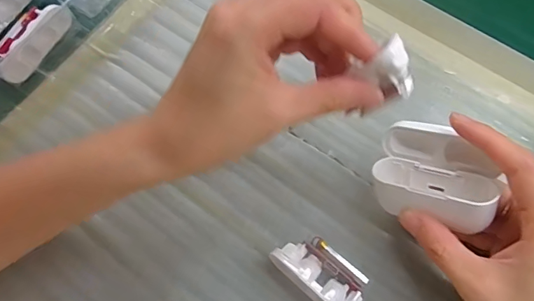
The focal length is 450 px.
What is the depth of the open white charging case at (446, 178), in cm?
24.8
